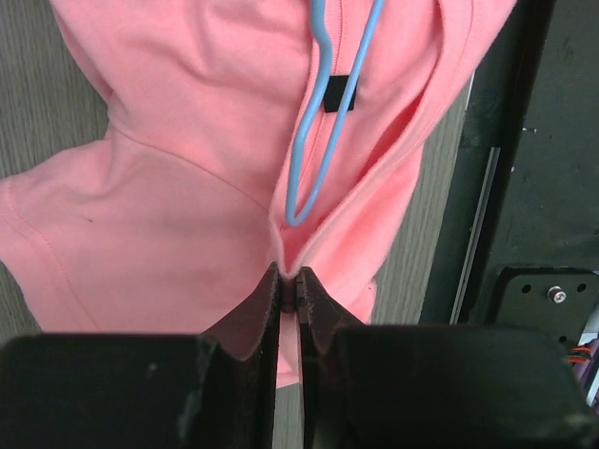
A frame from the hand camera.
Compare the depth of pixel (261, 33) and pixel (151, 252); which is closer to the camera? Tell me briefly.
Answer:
Of the two, pixel (261, 33) and pixel (151, 252), the one nearest the camera is pixel (261, 33).
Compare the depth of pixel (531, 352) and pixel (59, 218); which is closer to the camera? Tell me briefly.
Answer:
Of the two, pixel (531, 352) and pixel (59, 218), the one nearest the camera is pixel (531, 352).
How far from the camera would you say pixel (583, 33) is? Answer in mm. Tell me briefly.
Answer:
From the lens, pixel (583, 33) is about 190 millimetres away.
